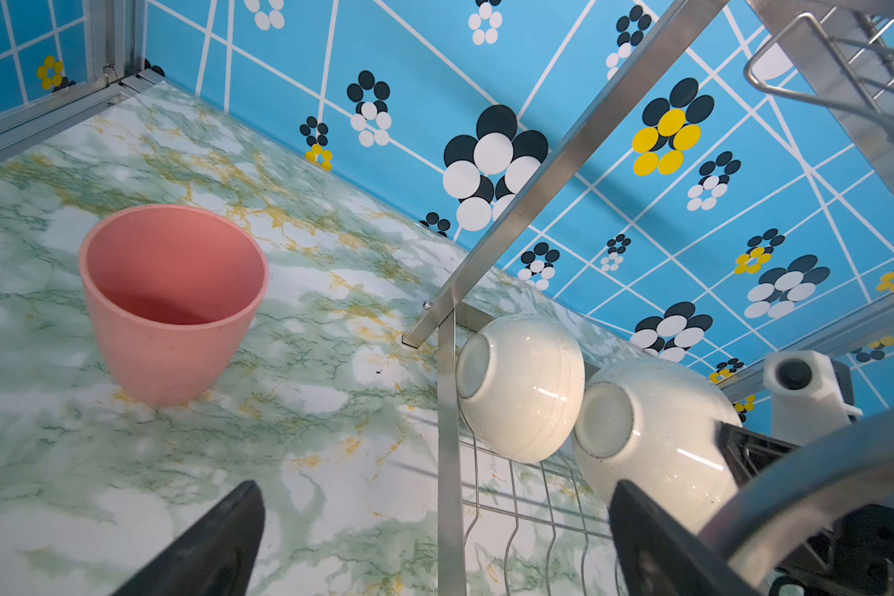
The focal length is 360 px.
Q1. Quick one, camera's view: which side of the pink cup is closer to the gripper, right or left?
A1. Right

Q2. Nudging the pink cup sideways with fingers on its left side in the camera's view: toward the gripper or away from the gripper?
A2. Toward the gripper

